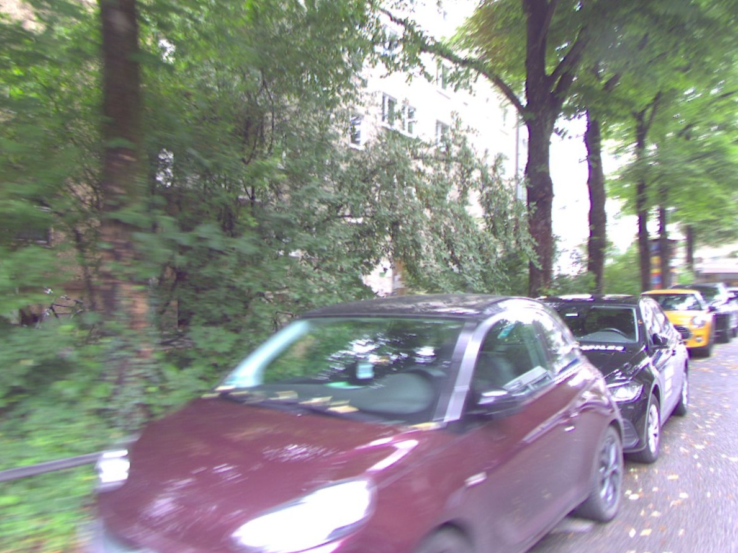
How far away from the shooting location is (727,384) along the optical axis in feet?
33.3

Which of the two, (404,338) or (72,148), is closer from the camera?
(404,338)

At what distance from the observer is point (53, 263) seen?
16.7 feet

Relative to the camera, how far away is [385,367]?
14.9 feet

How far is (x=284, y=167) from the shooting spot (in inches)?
319

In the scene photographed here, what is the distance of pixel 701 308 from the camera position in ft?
49.0

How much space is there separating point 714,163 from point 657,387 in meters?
25.7

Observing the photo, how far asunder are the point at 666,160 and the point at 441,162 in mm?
19638

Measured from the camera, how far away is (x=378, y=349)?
181 inches

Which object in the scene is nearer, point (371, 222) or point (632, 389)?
point (632, 389)

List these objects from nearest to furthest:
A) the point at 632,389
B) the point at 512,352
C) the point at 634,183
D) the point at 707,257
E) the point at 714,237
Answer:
the point at 512,352 → the point at 632,389 → the point at 634,183 → the point at 714,237 → the point at 707,257

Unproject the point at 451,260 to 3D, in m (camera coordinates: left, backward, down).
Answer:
(-1.17, -9.34, -0.23)

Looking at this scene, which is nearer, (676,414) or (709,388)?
(676,414)

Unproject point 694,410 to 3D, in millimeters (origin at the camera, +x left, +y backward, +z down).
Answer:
(-3849, -8047, 1567)

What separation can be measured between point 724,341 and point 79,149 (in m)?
17.0

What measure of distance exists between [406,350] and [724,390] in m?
6.99

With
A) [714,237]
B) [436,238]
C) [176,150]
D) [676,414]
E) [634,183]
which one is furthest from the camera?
[714,237]

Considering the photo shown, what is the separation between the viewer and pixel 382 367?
452 centimetres

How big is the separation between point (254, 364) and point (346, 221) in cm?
655

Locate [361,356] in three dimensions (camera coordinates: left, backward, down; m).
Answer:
(0.07, -4.56, 0.56)

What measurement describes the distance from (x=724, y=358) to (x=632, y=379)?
900 centimetres

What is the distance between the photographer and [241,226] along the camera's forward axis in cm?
756

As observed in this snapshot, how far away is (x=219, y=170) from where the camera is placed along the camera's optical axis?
716cm
